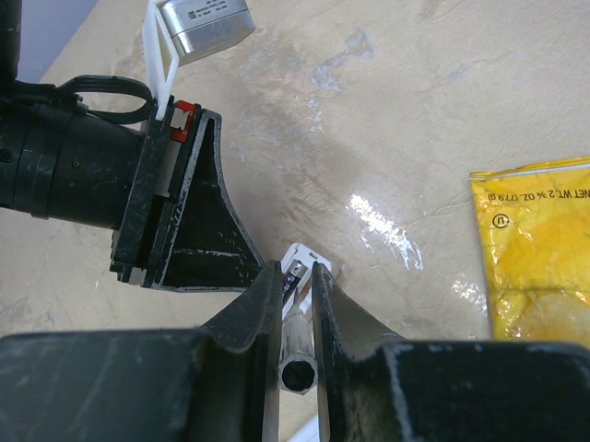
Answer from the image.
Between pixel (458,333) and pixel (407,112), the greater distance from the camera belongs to pixel (407,112).
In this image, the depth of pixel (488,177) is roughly 22.1 cm.
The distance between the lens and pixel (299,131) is 29.6 cm.
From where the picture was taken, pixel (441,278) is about 23.2 cm away.
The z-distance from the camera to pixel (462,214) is 23.6 cm.
